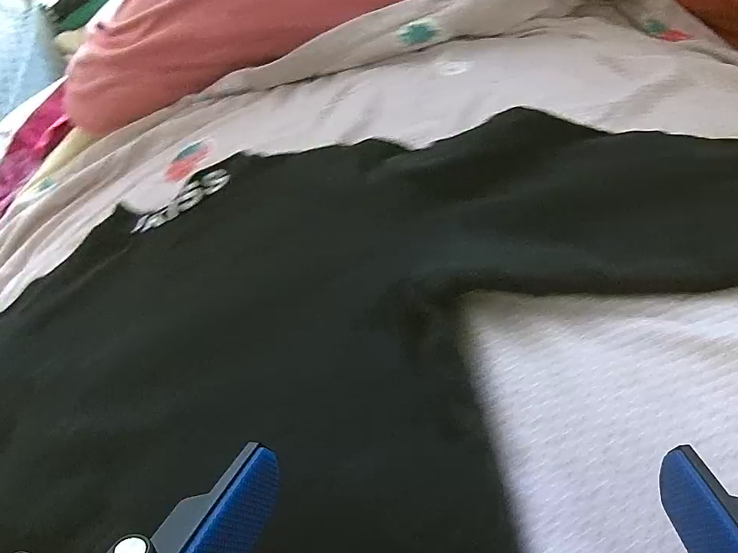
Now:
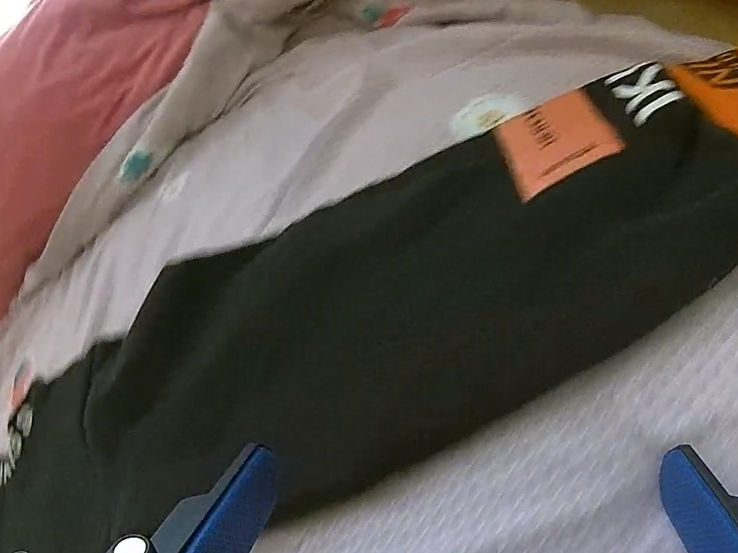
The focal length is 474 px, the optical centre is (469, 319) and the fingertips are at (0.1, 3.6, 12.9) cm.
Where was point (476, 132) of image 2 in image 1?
out of view
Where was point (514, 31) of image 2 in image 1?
out of view
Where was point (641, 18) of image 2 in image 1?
out of view
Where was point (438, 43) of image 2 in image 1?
[729, 73]
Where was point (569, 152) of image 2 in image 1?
out of view
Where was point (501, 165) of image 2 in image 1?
out of view
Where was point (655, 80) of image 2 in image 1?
out of view
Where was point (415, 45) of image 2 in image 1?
[709, 65]
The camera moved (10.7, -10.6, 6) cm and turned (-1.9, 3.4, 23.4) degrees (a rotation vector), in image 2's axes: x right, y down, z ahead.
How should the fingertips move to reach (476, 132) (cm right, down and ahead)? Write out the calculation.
Same point in image 1: out of view, so can't triangulate
Depth by eye ≈ 18.8 cm
Right of the camera ≈ 0.3 cm
Down from the camera ≈ -7.9 cm
Offset = (right, down, depth) - fingertips = (0.3, -7.9, 18.8) - (0.1, 3.6, 12.9) = (0.2, -11.5, 5.9) cm
Would the fingertips close on that exact spot? no
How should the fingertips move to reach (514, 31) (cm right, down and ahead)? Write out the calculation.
Same point in image 1: out of view, so can't triangulate
Depth by eye ≈ 20.5 cm
Right of the camera ≈ 2.2 cm
Down from the camera ≈ -14.5 cm
Offset = (right, down, depth) - fingertips = (2.2, -14.5, 20.5) - (0.1, 3.6, 12.9) = (2.1, -18.1, 7.6) cm
Would the fingertips close on that exact spot? no
